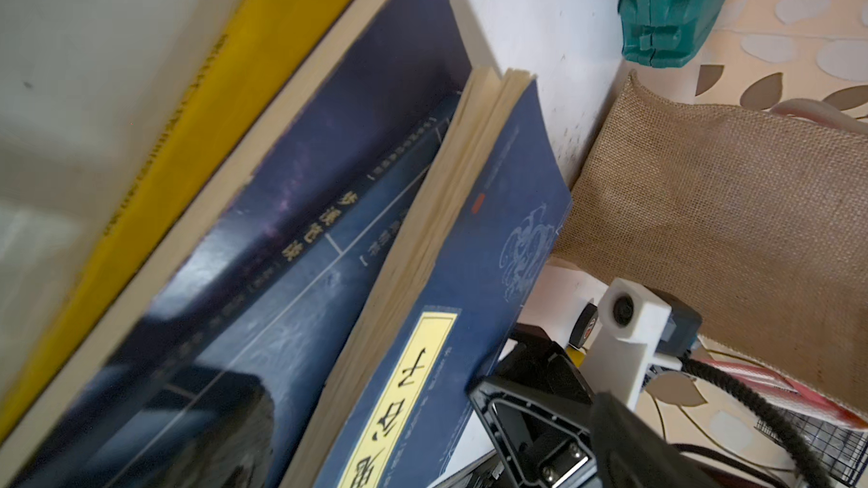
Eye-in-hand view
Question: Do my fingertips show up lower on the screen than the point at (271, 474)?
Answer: No.

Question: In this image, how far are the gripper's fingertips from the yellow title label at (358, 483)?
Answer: 5.7 centimeters.

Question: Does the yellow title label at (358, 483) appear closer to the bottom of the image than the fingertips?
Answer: Yes.

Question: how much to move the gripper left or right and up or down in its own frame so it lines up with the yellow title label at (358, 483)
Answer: Left by 2.8 centimeters; down by 4.9 centimeters.

